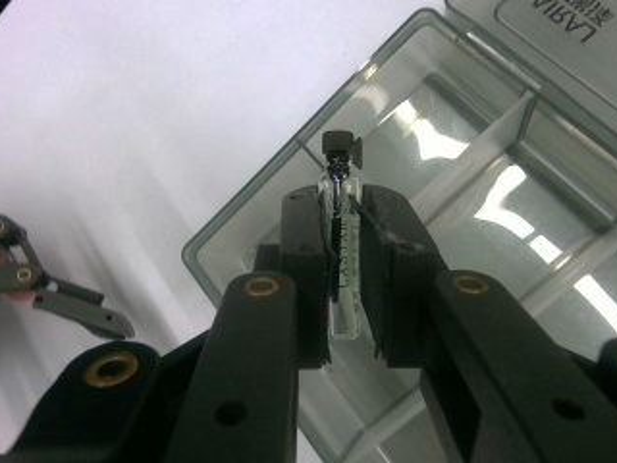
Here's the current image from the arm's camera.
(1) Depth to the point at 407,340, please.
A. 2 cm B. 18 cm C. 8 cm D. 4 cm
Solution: C. 8 cm
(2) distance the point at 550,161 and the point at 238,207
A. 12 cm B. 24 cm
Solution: A. 12 cm
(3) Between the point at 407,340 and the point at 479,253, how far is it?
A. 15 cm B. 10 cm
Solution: B. 10 cm
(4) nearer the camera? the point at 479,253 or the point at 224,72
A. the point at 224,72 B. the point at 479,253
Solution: B. the point at 479,253
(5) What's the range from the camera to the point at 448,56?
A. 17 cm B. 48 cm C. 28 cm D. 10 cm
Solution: A. 17 cm
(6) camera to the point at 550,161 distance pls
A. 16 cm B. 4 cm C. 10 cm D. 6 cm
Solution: A. 16 cm
